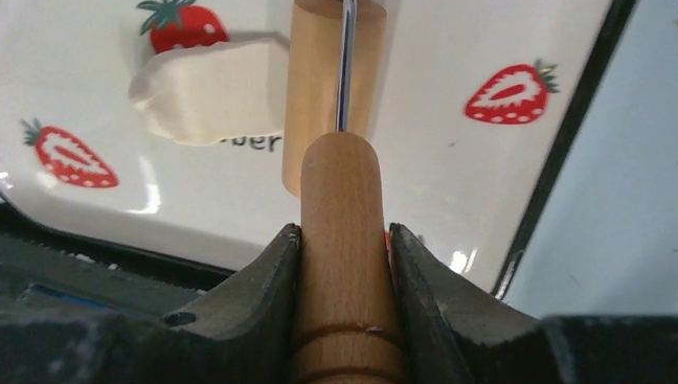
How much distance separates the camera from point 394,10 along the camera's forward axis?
0.203m

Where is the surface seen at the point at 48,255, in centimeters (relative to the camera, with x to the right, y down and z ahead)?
(-24.1, 5.3, 38.0)

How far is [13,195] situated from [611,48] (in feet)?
1.256

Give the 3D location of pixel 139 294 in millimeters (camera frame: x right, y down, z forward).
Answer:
(-167, 86, 382)

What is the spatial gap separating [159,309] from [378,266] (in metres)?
0.323

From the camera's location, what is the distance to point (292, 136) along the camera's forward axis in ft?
0.706

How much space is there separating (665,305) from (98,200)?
380mm

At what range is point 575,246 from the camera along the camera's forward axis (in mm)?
256

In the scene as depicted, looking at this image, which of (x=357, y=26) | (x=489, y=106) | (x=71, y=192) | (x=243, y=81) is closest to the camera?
(x=357, y=26)

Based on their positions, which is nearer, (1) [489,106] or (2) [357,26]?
(2) [357,26]

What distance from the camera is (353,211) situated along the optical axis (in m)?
0.134

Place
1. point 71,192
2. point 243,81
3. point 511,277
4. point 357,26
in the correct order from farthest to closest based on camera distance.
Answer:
point 71,192, point 511,277, point 243,81, point 357,26

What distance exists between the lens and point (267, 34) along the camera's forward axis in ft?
0.736

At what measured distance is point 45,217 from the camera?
1.099 feet

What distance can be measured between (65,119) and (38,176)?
64 mm

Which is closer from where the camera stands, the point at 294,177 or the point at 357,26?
the point at 357,26

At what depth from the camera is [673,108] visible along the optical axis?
0.658 ft

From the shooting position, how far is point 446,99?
0.728ft

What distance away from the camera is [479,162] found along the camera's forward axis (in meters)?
0.238

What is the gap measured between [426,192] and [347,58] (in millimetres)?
105

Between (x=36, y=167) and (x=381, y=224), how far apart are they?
0.954ft

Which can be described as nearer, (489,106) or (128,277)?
(489,106)

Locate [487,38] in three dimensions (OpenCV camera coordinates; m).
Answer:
(0.068, -0.070, 0.201)
